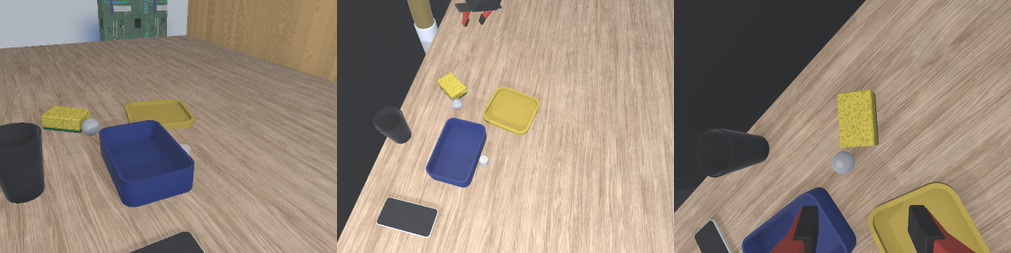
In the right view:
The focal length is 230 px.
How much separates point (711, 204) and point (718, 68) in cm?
36.9

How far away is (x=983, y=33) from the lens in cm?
34.9

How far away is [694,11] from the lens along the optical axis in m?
0.49

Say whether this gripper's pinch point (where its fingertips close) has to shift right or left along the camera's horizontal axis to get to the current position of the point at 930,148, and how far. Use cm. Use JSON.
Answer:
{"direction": "right", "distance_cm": 13.2}

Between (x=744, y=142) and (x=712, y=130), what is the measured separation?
0.06 metres

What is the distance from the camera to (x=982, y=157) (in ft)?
1.12

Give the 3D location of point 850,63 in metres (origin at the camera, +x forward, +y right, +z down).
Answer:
(0.423, 0.014, -0.117)

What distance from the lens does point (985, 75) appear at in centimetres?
34.6

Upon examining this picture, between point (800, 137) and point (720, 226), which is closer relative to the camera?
point (800, 137)

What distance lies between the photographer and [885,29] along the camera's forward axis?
1.320 ft

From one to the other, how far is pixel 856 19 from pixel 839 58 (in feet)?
0.25

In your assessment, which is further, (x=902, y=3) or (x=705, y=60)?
(x=705, y=60)

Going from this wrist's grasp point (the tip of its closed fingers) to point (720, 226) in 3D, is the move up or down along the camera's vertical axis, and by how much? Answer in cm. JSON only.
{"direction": "down", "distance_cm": 18.1}

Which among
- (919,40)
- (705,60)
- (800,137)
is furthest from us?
(705,60)

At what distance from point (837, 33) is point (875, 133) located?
0.681ft

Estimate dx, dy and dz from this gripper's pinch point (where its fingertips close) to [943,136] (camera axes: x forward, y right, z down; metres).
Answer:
(0.252, 0.151, -0.028)

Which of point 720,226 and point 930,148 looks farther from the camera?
point 720,226

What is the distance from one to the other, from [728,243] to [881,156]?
397mm

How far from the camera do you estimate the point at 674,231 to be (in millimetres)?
568

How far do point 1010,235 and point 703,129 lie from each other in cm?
89.0

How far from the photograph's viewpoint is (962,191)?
1.149ft

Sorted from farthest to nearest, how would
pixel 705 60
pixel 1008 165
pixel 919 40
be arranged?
pixel 705 60
pixel 919 40
pixel 1008 165

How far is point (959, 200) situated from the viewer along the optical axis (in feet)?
1.11

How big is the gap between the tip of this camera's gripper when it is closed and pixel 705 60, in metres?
0.66

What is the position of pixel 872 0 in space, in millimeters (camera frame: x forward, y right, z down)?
(413, 55, -229)

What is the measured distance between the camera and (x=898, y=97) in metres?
0.39

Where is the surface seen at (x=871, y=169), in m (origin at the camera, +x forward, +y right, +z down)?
(0.401, 0.051, 0.077)
